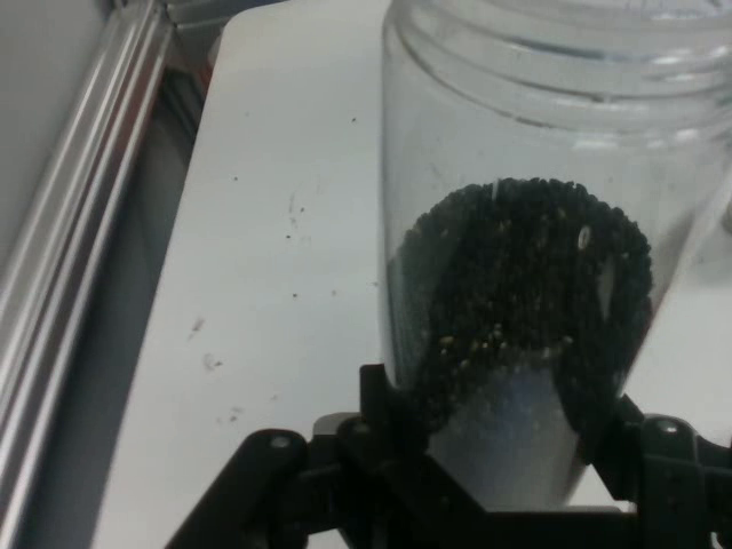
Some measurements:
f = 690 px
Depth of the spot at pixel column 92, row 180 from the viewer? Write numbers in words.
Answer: Seven hundred eighteen millimetres
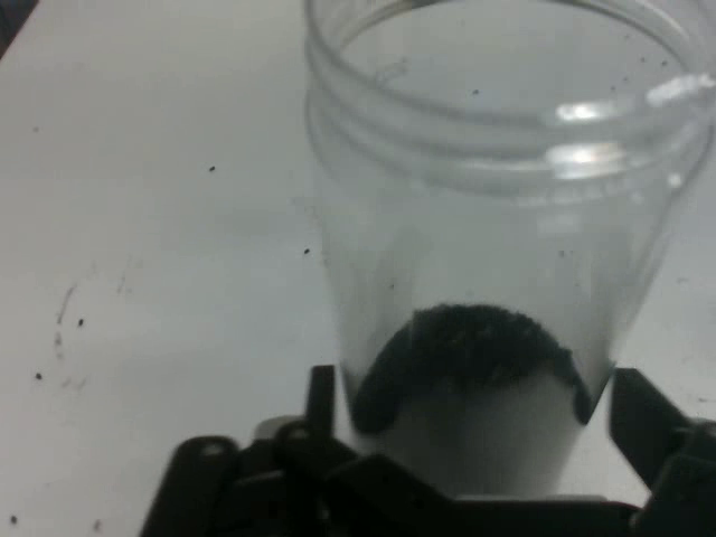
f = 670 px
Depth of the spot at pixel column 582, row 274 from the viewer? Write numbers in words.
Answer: Two hundred ninety millimetres
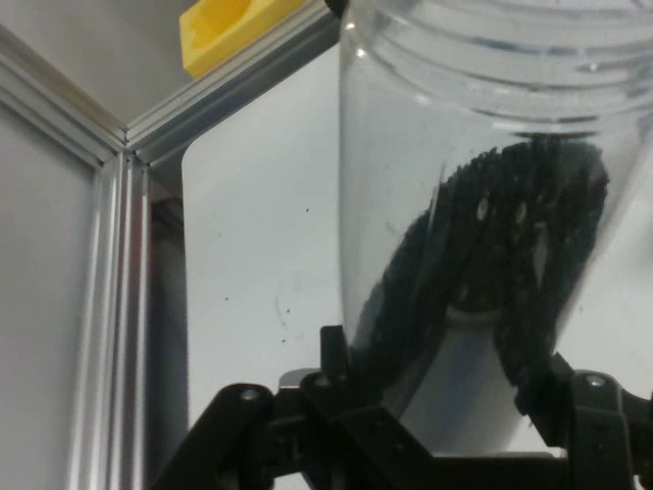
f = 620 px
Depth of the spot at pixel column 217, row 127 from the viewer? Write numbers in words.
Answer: Seven hundred fifty-five millimetres
